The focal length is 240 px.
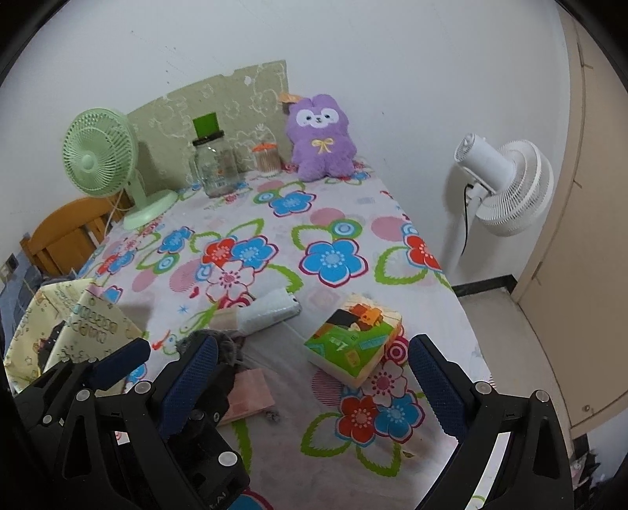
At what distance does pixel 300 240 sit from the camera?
329 millimetres

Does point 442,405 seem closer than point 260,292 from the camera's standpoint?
Yes

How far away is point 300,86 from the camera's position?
460 mm

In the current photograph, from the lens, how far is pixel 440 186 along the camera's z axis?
25.77 inches

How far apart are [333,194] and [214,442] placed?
16.25 inches

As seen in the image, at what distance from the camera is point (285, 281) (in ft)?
0.90

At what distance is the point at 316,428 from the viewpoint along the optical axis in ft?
0.51

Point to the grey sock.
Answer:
(220, 345)

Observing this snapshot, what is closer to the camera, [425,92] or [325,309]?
[325,309]

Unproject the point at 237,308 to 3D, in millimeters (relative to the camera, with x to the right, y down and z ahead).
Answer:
(-75, 39, 233)

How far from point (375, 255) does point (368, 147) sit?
42.8 centimetres

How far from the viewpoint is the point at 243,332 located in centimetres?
22.0

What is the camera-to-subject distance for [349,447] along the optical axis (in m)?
0.14

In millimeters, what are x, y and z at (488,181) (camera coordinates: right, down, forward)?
(440, -220, 456)

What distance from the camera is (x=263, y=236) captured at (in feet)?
1.14

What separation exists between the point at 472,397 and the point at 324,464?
0.13 metres

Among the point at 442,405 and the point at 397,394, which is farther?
the point at 397,394

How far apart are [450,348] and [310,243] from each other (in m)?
0.22
